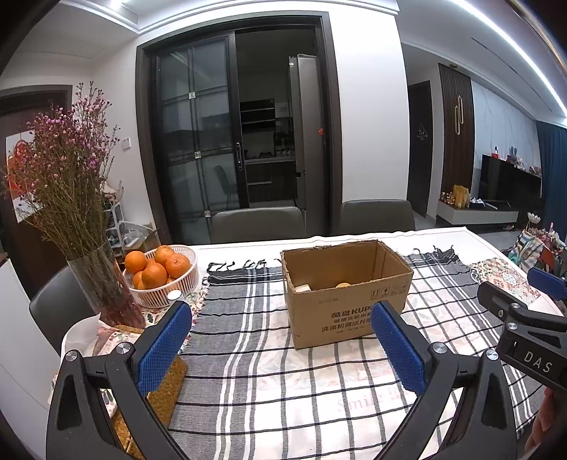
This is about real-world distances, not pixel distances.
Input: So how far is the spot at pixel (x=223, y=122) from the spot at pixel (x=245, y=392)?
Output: ~1.651 meters.
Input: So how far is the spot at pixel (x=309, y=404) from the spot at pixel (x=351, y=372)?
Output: ~0.099 meters.
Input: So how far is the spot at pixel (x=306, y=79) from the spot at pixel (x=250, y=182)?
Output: ~2.209 meters.
